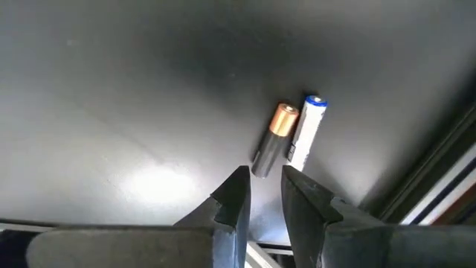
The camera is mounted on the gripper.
Query: Is the bright white battery near (314, 107) placed to the left of the hand? True or false?
Result: False.
Query: Is the copper-and-black battery near (286, 114) located left or right of the gripper in the camera view?
Result: Right.
Query: Gripper should approach the copper-and-black battery near (286, 114). Up or down in the image?
Result: Up.
